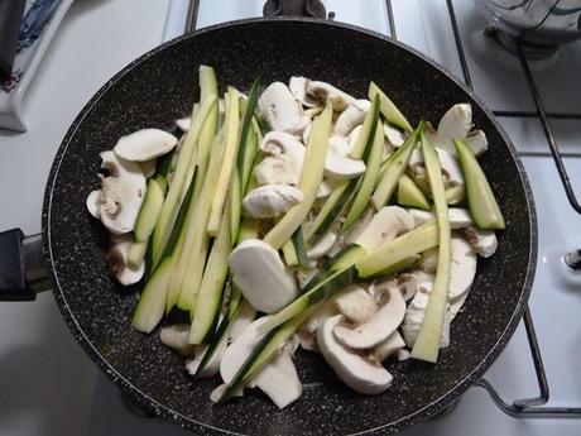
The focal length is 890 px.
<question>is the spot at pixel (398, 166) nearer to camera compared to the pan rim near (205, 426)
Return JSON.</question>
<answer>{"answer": false}</answer>
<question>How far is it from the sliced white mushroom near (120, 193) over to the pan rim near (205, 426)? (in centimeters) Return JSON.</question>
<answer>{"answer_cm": 15.4}</answer>
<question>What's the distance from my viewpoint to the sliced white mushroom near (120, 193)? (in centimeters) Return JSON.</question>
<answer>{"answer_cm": 51.8}</answer>
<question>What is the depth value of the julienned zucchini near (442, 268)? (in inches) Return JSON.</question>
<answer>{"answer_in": 19.5}</answer>
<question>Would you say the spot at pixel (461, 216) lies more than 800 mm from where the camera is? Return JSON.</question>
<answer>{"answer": false}</answer>
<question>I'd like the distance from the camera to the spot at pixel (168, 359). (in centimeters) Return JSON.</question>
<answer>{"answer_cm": 49.3}</answer>
